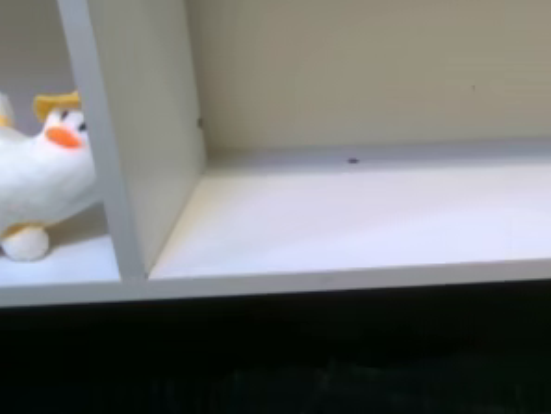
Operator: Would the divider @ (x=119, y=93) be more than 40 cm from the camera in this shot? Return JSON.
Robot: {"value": false}
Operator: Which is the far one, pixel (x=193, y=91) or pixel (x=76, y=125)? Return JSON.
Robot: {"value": "pixel (x=193, y=91)"}
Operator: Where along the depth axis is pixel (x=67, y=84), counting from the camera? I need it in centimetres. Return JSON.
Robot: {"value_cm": 47.7}
